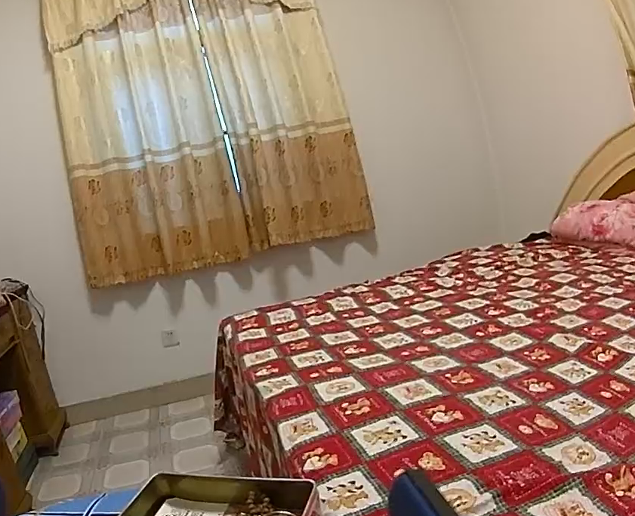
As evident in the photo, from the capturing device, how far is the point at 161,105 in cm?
212.5

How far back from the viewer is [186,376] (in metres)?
2.299

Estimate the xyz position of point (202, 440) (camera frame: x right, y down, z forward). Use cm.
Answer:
(-47.2, 77.6, 181.6)

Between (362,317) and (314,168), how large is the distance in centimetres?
130.4

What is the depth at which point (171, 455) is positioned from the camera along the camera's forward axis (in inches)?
67.27

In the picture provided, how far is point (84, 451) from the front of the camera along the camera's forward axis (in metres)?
1.780

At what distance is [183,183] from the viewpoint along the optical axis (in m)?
2.170

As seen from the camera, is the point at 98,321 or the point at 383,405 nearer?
the point at 383,405

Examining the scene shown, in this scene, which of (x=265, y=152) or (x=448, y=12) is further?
(x=448, y=12)

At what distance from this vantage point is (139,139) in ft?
6.873

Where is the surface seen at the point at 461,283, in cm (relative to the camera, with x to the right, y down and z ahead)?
(47.3, 6.7, 146.1)

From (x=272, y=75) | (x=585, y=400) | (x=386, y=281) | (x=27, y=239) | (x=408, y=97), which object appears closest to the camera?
(x=585, y=400)

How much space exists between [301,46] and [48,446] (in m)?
2.409

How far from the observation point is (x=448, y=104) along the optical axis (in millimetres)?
2658

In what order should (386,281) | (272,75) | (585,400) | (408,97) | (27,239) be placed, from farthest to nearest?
(408,97), (272,75), (27,239), (386,281), (585,400)

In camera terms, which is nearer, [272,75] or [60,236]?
[60,236]

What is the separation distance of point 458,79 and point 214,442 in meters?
2.483

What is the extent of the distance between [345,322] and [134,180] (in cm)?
140.4

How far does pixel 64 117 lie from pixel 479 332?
6.673 ft

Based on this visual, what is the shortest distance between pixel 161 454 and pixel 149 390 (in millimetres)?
567

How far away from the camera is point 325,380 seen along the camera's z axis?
830 mm

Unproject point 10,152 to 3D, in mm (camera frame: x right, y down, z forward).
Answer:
(-1470, -595, 1906)

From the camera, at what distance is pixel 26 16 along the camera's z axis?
1.889 metres
